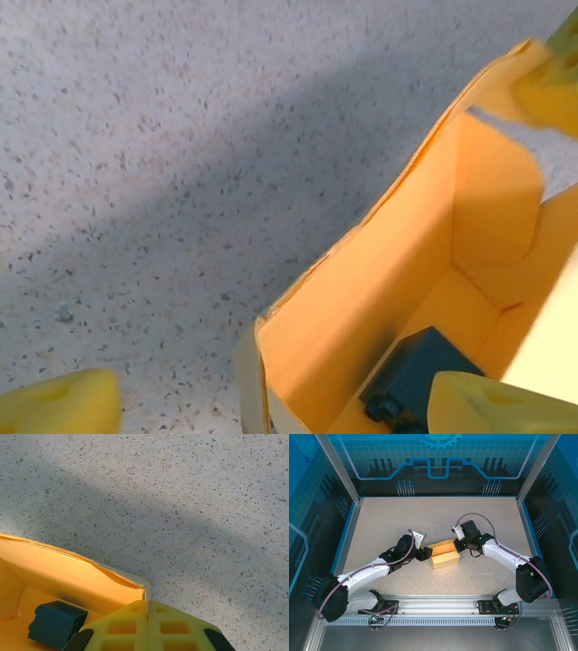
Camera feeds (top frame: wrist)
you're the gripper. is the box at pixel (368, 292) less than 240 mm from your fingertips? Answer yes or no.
Yes.

